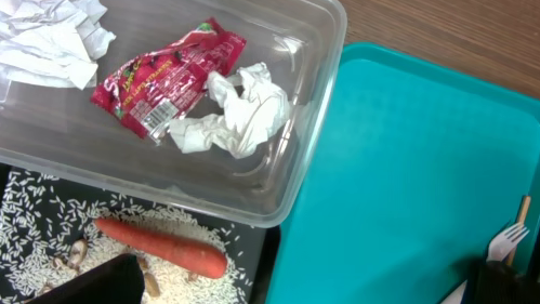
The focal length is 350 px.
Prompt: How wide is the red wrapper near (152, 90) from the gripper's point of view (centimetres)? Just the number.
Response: 5.9

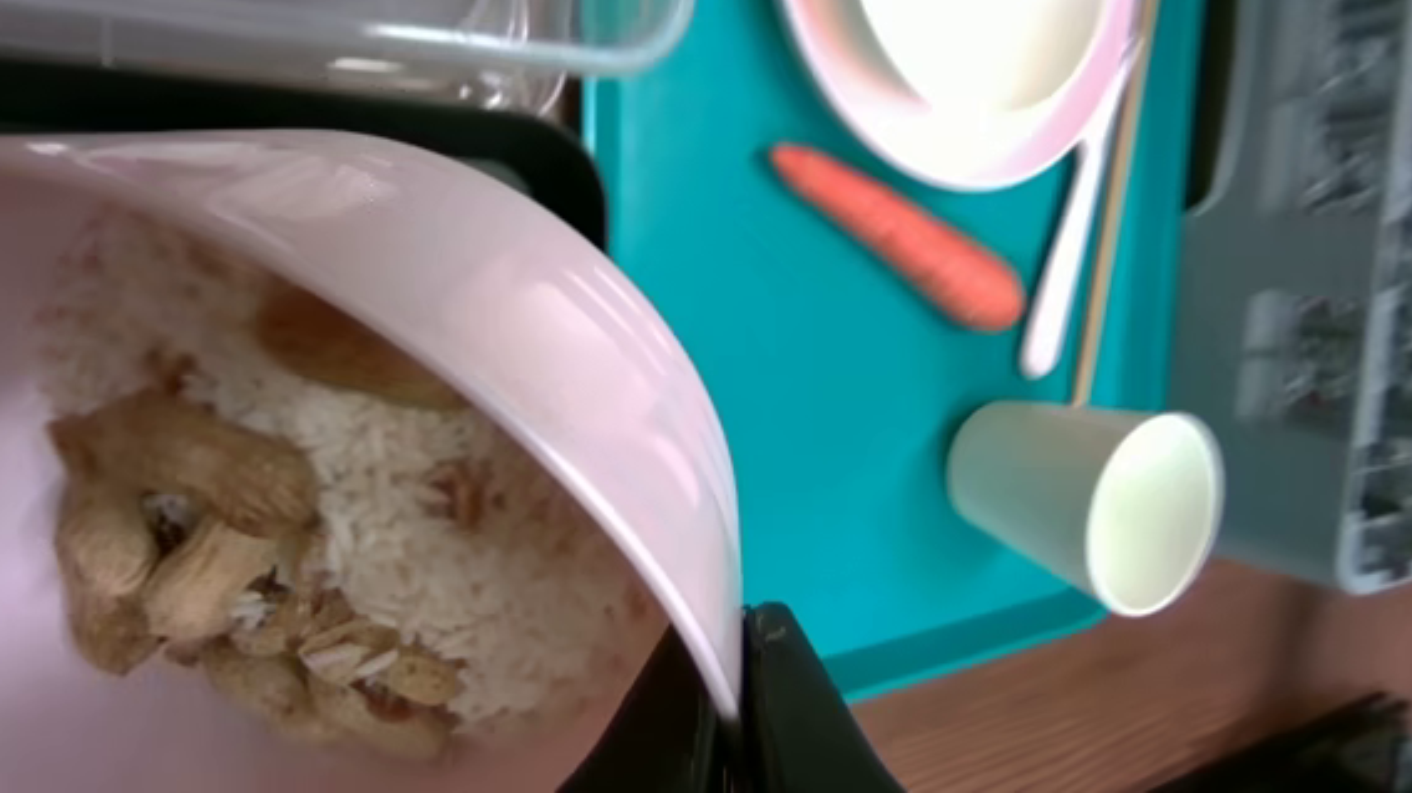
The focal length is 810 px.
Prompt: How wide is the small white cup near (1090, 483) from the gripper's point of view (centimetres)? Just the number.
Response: 6.7

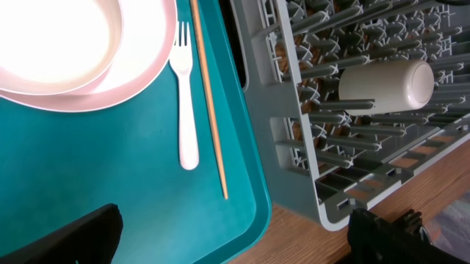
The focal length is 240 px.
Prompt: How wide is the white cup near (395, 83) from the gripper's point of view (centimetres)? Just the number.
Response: 6.0

